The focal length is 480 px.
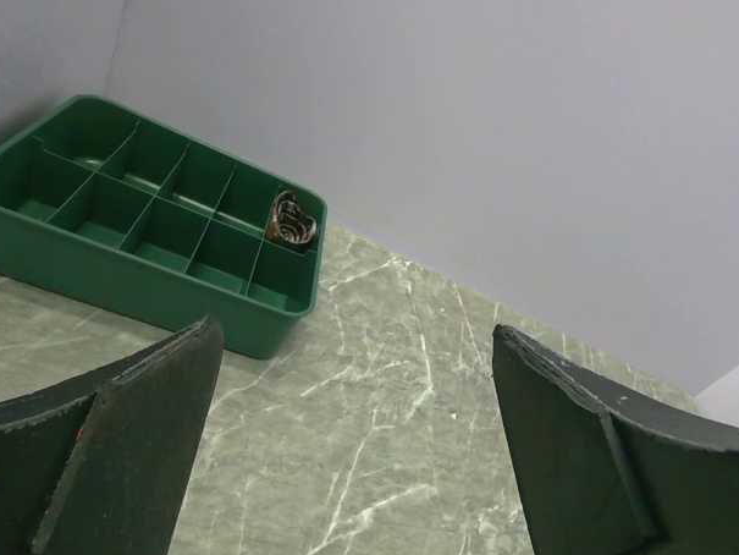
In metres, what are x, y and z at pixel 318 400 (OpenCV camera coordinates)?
(-0.053, 0.128, 0.498)

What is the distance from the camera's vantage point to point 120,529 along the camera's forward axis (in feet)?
0.306

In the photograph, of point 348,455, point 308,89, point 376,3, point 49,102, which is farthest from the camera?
point 308,89

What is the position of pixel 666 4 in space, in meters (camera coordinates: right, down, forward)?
(0.362, -0.333, 0.571)

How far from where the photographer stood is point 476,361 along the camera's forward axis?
0.682m

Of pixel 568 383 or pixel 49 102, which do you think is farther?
pixel 49 102

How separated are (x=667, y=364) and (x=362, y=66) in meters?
0.801

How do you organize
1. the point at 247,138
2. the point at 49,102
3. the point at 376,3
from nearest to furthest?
the point at 49,102, the point at 376,3, the point at 247,138

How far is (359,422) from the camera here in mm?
503

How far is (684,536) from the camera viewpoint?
60 mm

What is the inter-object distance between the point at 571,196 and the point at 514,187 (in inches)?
3.49

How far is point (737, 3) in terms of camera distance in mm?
569

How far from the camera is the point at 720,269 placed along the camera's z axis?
2.589 ft

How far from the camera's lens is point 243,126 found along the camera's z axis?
679mm

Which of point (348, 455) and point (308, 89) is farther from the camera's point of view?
point (308, 89)

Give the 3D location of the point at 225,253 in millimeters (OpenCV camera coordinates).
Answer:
(-161, -27, 537)

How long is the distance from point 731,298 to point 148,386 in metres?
0.994

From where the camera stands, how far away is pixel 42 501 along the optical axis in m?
0.072

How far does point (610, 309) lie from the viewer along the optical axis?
0.847m

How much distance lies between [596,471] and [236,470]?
1.250 feet

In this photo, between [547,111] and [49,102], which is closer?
[49,102]

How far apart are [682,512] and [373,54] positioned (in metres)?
0.645

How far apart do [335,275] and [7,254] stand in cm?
36.9
